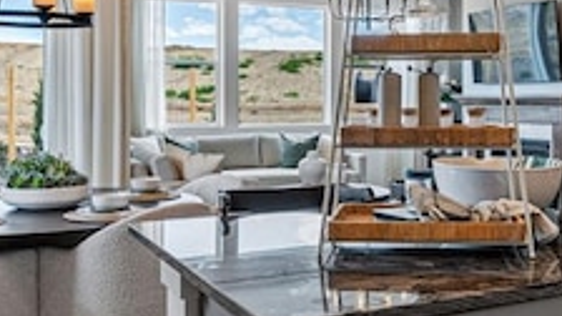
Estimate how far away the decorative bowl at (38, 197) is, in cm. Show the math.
Edges: (0, 198), (88, 195)
Real span ~ 38.3 cm
Apparent span = sqrt((88 - 0)**2 + (198 - 195)**2) = 88 px
Focal length ~ 780 px
Depth = focal length * real span / apparent span = 780 * 38.3 / 88 = 339.5 cm
